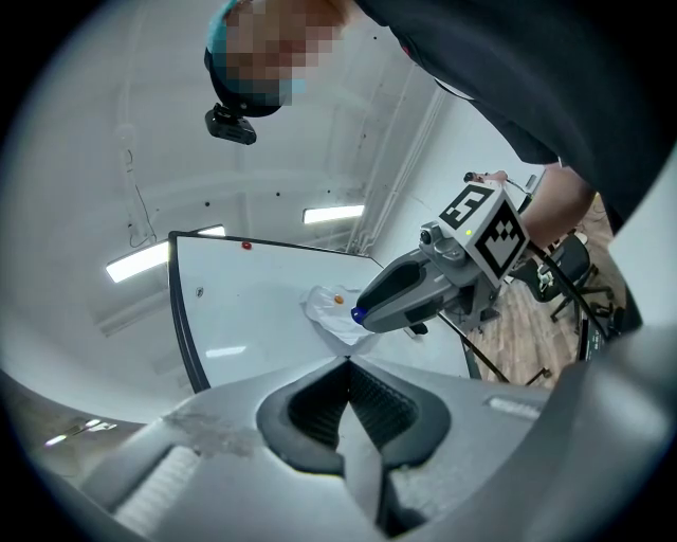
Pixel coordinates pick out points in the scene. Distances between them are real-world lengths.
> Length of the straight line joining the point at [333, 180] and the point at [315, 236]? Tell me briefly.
~1.25 meters
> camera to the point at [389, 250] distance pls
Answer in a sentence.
I'd say 3.80 meters.
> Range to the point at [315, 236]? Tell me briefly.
Estimated at 3.48 meters.
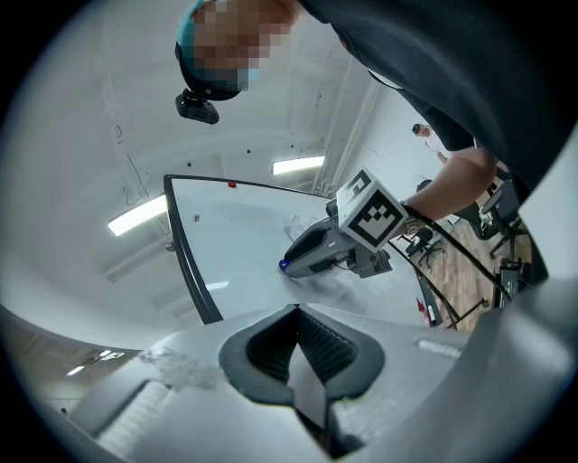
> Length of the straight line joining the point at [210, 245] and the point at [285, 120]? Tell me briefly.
~3.02 meters
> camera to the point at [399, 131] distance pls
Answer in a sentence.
I'd say 2.03 meters.
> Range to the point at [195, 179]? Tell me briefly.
Estimated at 0.35 meters.
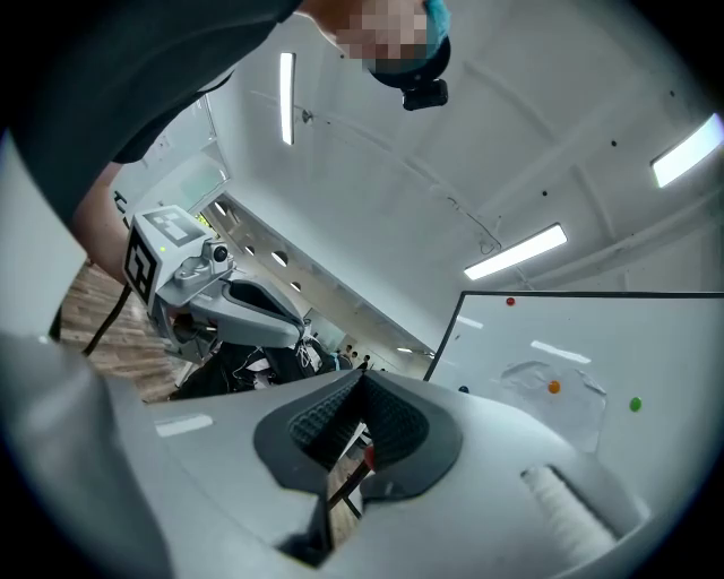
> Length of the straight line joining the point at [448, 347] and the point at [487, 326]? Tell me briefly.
~0.16 meters
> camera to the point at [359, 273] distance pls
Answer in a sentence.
I'd say 3.53 meters.
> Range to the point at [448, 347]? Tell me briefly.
Estimated at 0.56 meters.
